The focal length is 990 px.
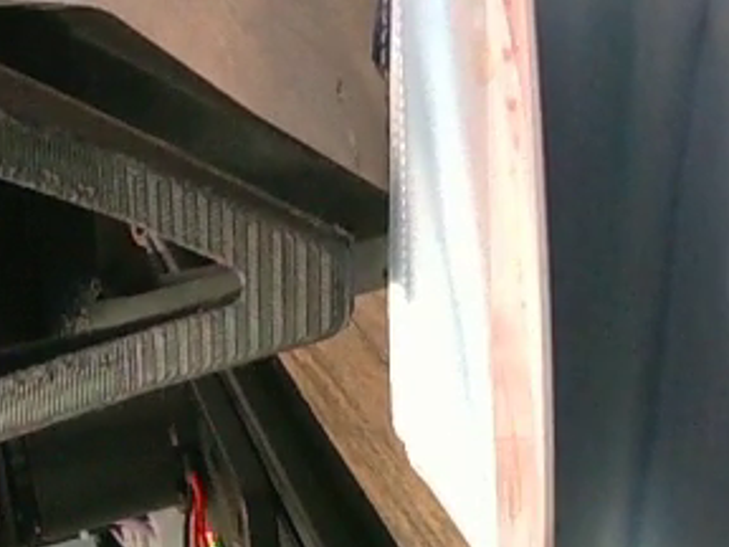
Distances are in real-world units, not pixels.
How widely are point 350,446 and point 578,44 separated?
14.3 cm

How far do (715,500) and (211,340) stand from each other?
0.266 feet

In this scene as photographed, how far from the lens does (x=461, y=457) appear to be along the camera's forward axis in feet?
0.418

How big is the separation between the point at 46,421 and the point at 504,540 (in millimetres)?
81

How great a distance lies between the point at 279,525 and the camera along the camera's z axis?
12.56 inches

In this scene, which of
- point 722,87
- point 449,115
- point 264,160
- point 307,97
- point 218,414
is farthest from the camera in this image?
point 218,414

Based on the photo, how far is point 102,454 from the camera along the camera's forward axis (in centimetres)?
37.2

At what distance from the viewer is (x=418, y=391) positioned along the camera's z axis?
0.464ft

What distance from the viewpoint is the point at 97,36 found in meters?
0.181

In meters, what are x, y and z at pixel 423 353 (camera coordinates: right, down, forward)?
(0.008, 0.011, 0.136)

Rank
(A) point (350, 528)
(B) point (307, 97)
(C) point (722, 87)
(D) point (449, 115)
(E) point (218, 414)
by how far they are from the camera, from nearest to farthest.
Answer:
(C) point (722, 87)
(D) point (449, 115)
(B) point (307, 97)
(A) point (350, 528)
(E) point (218, 414)

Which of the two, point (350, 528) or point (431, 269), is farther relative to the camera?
point (350, 528)

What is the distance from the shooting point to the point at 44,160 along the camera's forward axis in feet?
0.472

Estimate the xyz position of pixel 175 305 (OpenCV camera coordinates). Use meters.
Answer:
(-0.029, 0.005, 0.165)

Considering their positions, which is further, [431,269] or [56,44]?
[56,44]

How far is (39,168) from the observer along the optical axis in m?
0.144

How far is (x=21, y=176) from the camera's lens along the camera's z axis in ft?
0.474

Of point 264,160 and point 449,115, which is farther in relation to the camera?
point 264,160

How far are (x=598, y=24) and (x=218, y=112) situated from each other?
0.286 feet

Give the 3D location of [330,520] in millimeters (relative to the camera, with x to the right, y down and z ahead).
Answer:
(-9, 69, 280)

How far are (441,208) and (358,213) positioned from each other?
0.157 ft

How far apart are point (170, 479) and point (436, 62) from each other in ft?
0.974

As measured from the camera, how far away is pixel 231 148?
173 millimetres
